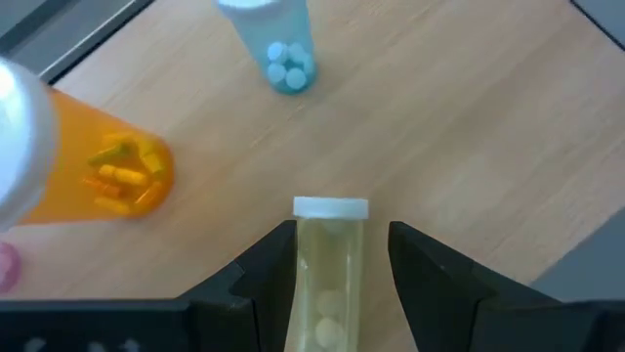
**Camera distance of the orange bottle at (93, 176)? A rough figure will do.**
99 mm

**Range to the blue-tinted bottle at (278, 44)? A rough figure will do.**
102 mm

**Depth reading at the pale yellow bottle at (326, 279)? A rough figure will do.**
124 mm

